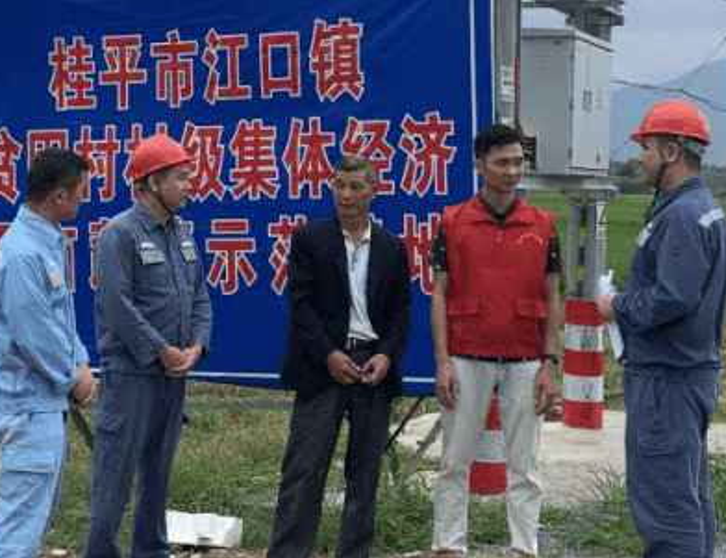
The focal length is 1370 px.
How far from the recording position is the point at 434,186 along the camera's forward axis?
6.22 meters

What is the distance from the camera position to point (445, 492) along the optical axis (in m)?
5.41

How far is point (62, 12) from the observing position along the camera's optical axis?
7.02 meters

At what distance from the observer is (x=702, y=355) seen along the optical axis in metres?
4.64

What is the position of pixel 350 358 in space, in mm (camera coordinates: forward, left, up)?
(5233, 47, -295)

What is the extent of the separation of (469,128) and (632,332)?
1.72m

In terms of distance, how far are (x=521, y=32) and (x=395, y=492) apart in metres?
2.98

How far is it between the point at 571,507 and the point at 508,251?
1.80 meters

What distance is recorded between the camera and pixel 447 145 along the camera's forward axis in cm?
619

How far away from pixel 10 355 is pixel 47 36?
3.08 metres

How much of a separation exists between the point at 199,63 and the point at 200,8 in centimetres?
28

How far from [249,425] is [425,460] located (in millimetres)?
2611

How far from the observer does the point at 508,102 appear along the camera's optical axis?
6.33m

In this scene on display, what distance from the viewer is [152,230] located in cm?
518

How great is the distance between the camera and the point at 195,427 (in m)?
9.79

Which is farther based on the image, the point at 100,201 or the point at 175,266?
the point at 100,201

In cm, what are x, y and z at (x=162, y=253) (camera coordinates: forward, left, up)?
(517, 76, 10)

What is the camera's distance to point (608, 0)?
8.77 m

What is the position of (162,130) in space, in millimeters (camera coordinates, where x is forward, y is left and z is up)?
(6837, 1014, 747)

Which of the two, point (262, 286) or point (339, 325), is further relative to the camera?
point (262, 286)
